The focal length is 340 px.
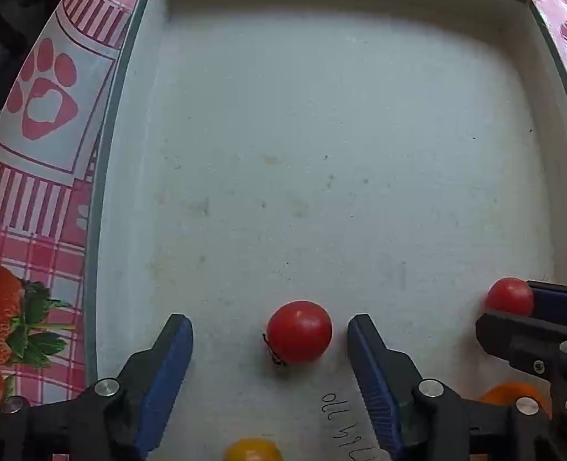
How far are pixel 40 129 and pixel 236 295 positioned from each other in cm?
11.4

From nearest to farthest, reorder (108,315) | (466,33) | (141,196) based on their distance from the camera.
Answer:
(108,315)
(141,196)
(466,33)

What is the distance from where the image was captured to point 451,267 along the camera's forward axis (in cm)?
13.3

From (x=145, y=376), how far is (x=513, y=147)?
18.6 cm

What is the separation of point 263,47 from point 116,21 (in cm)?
8.1

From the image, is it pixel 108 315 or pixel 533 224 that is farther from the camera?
pixel 533 224

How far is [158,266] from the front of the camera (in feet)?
0.43

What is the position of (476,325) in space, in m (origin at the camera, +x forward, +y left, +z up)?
(0.122, -0.080, -0.039)

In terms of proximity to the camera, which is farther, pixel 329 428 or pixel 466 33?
pixel 466 33

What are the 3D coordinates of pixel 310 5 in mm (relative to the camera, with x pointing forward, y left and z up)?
(153, -15, 119)

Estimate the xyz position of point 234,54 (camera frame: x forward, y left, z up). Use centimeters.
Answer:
(14.7, 2.3, 8.4)

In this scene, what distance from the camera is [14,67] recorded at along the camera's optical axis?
47.8cm

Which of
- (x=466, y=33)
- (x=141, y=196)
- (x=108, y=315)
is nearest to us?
(x=108, y=315)

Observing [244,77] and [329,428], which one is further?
[244,77]

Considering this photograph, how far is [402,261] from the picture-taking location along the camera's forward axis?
0.13 meters

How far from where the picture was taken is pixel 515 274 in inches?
5.25

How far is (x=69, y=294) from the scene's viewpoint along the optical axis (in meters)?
0.13

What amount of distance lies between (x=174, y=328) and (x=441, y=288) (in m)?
0.11

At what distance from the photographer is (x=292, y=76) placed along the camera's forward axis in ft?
0.48

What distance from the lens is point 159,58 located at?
144 mm

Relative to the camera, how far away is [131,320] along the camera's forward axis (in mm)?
126

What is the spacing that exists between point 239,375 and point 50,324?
88 millimetres

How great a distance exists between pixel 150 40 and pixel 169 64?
0.68 inches
